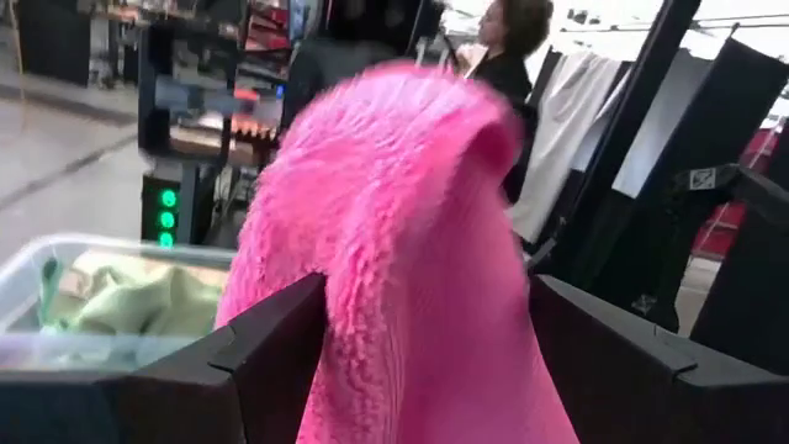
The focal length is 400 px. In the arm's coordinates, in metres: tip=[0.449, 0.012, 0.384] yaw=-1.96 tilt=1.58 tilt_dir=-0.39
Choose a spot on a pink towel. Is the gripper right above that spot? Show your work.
Pink towel: pixel (376, 211)
Going straight down, the gripper lands at: (433, 294)
Gap right in the image: about -0.021 m
Gap up in the image: about -0.011 m (as if seen from straight overhead; perspective puts the point's pixel above the landing spot)
Image right, in the arm's axes = (cos(yaw), sin(yaw)) = (cos(-1.96), sin(-1.96)) = (-0.379, -0.925)
Image up, in the arm's axes = (-sin(yaw), cos(yaw)) = (0.925, -0.379)
Move = gap right * image right + gap up * image up = -0.021 * (-0.379, -0.925) + (-0.011) * (0.925, -0.379) = (-0.002, 0.024) m
New position = tip + move = (0.449, 0.012) + (-0.002, 0.024) = (0.447, 0.036) m
Length of the move = sqrt((-0.002)^2 + 0.024^2) = 0.024 m
Lined up (within 0.02 m)? 0.024 >= 0.02, so no
